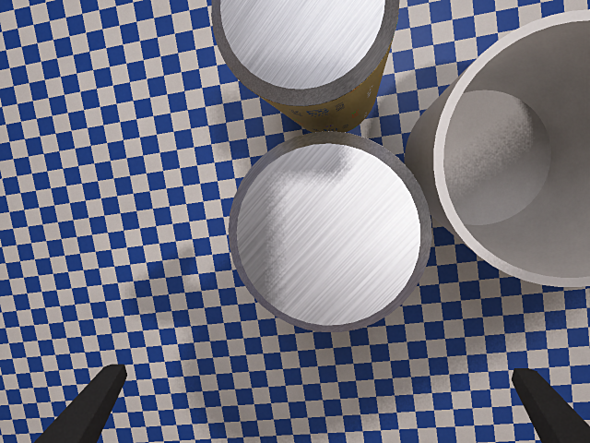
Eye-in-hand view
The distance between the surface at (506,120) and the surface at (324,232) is 0.154 m.
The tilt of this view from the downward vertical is 11 degrees.
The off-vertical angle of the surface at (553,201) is 2 degrees.
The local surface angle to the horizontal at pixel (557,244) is 89 degrees.
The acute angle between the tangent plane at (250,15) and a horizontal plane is 0 degrees.
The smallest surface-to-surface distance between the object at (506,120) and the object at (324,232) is 0.005 m.
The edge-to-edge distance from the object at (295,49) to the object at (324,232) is 0.006 m.
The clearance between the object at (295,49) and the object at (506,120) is 0.023 m.
